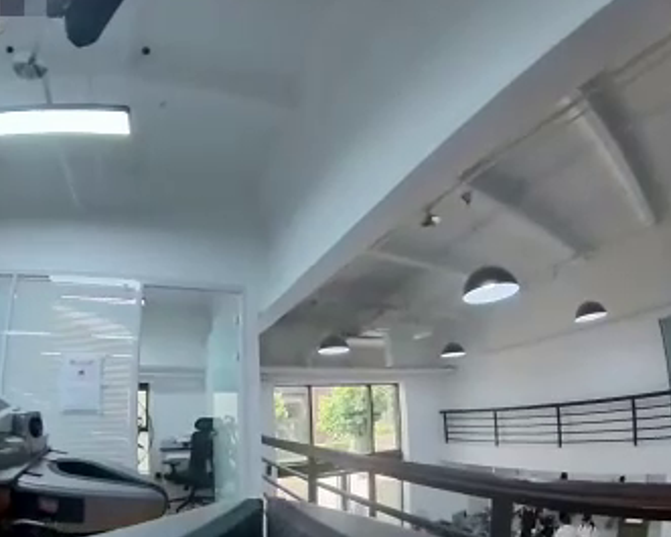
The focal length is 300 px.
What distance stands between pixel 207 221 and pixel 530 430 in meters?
6.714

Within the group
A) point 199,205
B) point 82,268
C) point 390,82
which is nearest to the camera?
point 390,82

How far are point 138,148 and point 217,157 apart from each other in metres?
0.712

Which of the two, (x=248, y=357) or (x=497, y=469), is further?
(x=497, y=469)

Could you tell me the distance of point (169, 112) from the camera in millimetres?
2249

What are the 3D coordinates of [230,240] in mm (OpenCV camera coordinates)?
(-959, -291, 2791)

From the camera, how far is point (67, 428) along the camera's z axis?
4.826ft

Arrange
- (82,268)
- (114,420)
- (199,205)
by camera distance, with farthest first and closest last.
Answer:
1. (199,205)
2. (82,268)
3. (114,420)

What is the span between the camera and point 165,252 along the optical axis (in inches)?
95.96

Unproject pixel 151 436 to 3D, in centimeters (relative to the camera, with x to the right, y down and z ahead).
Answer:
(-281.6, 249.9, 365.0)

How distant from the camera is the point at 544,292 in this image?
5.459 metres

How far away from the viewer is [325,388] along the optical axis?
574.8 cm

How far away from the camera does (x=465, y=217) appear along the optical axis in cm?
413.3

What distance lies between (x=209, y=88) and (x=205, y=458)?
138.05 inches

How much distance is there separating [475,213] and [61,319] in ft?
15.141

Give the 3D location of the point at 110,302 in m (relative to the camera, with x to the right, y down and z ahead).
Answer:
(-1.765, 0.186, 2.030)

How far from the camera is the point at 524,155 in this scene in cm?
325.5

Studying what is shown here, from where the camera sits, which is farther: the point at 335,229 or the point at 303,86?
the point at 303,86

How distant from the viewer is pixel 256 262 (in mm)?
2821

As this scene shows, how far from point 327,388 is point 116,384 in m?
4.526

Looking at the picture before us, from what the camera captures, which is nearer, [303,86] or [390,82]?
[390,82]

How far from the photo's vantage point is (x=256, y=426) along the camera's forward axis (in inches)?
88.06

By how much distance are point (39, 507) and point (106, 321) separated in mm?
2466
